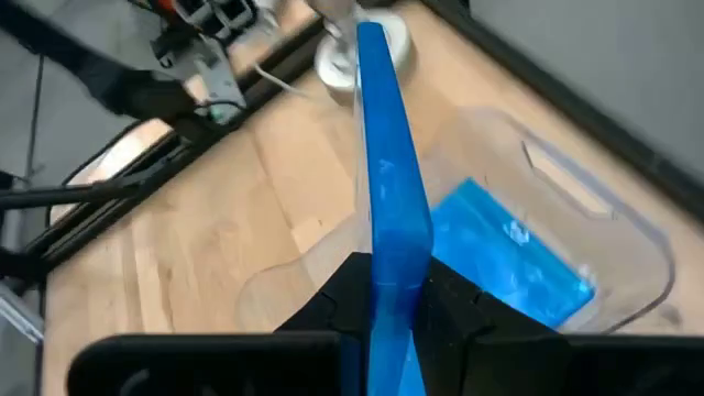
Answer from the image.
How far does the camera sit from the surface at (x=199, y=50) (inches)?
From the lens, the surface at (x=199, y=50) is about 23.2 inches away.

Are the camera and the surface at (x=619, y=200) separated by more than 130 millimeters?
yep

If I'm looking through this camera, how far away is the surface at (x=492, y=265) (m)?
Along the camera's viewing axis, the surface at (x=492, y=265) is 0.279 meters out.

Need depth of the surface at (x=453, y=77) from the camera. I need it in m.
The depth of the surface at (x=453, y=77) is 0.412 meters.

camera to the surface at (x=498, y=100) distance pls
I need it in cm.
From the lens, the surface at (x=498, y=100) is about 37.6 centimeters away.

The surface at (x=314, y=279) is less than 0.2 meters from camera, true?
nope

